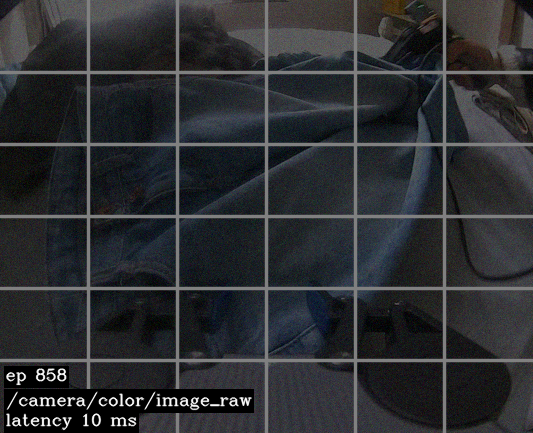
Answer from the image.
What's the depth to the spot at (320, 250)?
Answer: Estimated at 169 mm.
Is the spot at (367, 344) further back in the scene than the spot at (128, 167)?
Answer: No
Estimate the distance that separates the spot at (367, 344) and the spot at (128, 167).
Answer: About 259 mm, straight-line.
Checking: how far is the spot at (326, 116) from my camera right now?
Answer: I'd say 224 mm.
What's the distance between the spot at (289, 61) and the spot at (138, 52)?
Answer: That's roughly 252 mm.
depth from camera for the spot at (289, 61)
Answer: Close to 346 mm.
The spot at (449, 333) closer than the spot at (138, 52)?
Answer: Yes
